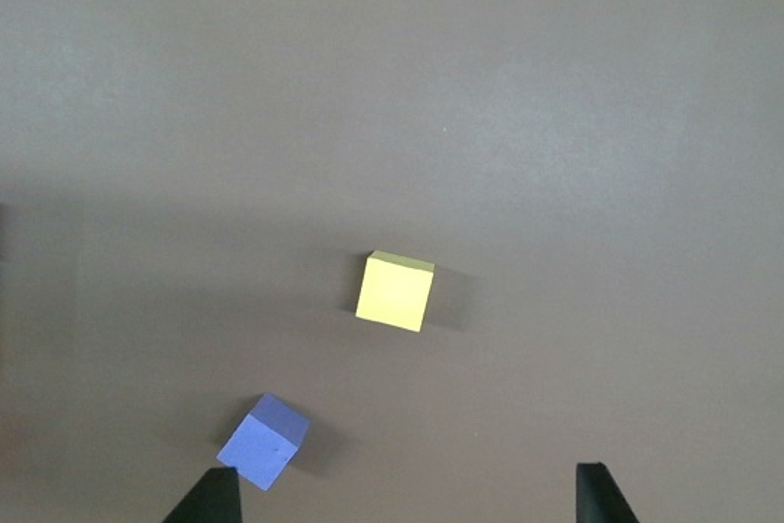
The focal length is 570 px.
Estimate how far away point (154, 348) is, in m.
0.61
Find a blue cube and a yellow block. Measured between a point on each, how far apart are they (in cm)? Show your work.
Blue cube: pixel (264, 442), depth ~ 56.2 cm
Yellow block: pixel (395, 288), depth ~ 54.1 cm
Offset in the image plane ~ 20.3 cm
Depth offset = 56.2 - 54.1 = 2.1 cm
Total distance = sqrt(offset in the image plane**2 + depth offset**2) = sqrt(20.3**2 + 2.1**2) = 20.4 cm
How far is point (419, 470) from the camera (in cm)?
63.3
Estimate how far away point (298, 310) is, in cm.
60.2
